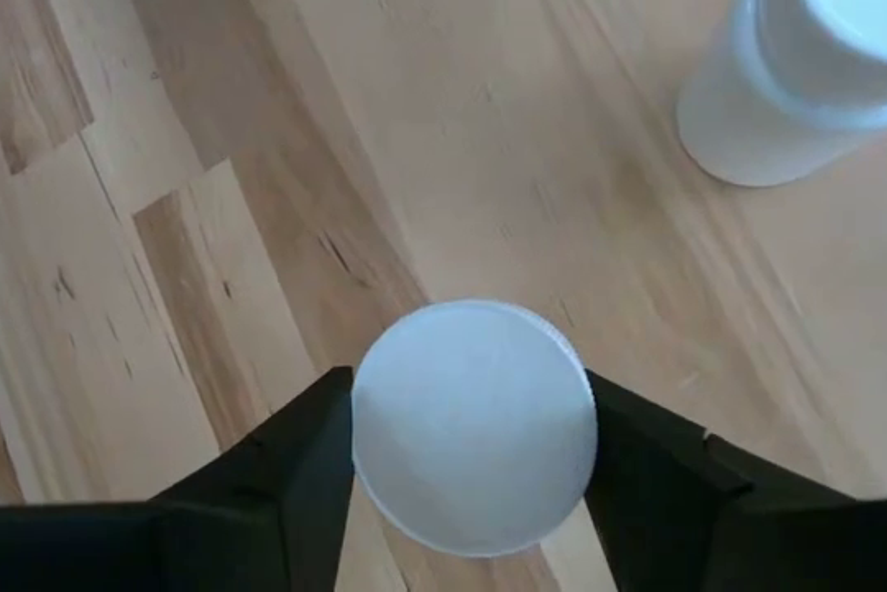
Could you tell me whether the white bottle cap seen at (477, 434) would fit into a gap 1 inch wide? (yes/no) no
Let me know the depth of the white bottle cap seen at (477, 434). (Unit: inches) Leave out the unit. 3.4
